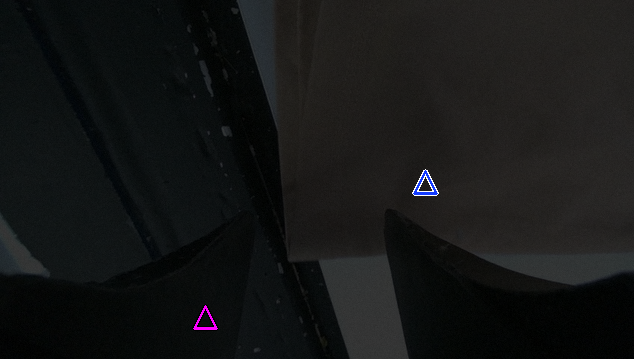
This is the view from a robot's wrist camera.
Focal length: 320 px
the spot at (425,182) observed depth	158 mm
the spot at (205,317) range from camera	86 mm
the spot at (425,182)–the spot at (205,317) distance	115 mm
